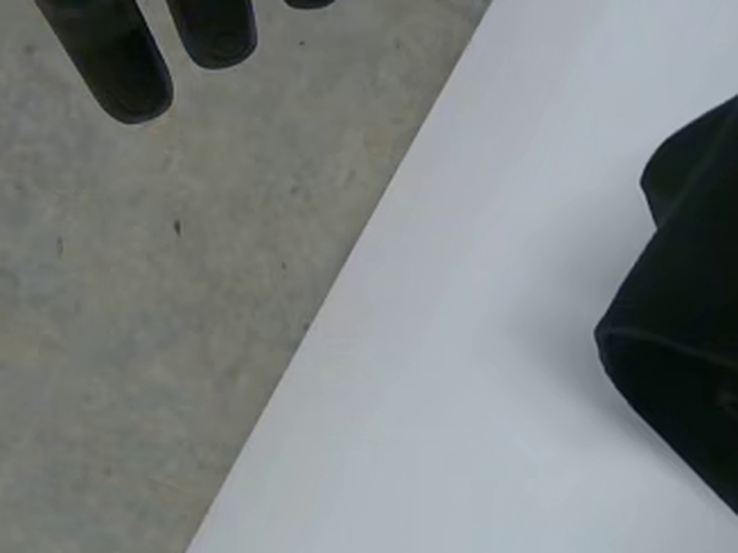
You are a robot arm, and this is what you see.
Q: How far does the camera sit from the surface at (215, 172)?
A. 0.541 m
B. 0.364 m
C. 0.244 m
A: A.
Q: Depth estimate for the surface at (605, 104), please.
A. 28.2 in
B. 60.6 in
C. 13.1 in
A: C.
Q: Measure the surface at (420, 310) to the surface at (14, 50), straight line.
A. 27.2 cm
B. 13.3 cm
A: A.
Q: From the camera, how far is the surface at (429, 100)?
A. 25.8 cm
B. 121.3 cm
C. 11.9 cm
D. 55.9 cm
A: D.
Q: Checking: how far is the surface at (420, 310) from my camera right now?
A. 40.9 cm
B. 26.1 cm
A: A.
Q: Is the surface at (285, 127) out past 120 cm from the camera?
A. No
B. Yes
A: A.
